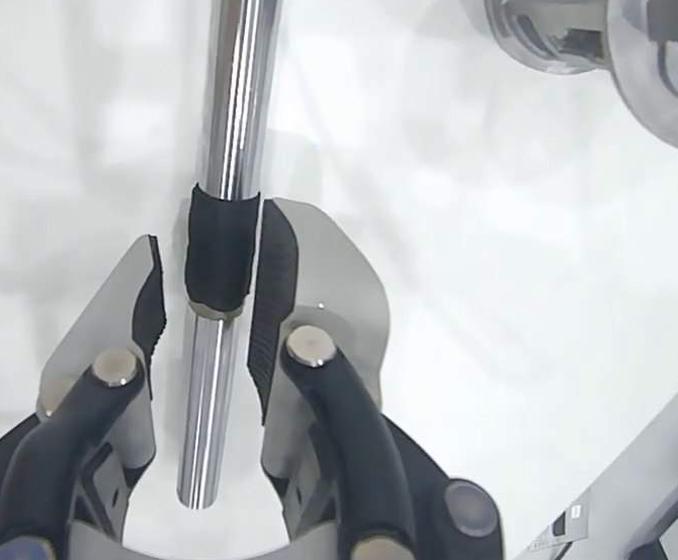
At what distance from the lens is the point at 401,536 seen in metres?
0.070

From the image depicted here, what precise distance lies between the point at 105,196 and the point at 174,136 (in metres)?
0.027

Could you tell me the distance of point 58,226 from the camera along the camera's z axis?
5.15 inches

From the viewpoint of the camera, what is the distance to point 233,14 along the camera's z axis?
0.102 meters

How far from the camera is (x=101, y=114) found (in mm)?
117

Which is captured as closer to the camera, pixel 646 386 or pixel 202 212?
pixel 202 212

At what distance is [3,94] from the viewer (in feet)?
0.358

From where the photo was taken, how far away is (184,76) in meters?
0.116

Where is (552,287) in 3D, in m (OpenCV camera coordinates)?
(0.064, 0.002, 0.170)

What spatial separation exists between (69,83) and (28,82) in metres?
0.011

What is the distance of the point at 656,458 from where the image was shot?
3.849 ft

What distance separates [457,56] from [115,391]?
112mm

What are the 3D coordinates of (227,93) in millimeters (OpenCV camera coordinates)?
(-26, -43, 110)

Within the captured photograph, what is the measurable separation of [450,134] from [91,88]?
96 millimetres

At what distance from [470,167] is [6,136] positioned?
128 mm

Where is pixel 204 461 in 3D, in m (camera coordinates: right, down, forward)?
(-0.045, 0.061, 0.168)

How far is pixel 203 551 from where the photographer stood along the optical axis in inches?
8.63

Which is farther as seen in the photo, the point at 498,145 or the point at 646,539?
the point at 646,539

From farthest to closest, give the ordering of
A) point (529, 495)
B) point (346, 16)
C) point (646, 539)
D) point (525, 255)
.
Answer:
point (646, 539), point (529, 495), point (525, 255), point (346, 16)

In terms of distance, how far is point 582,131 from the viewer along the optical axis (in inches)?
5.66

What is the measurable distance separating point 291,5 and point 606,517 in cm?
139.6

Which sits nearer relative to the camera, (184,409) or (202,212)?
(202,212)

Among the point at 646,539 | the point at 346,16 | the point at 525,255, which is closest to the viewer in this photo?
the point at 346,16
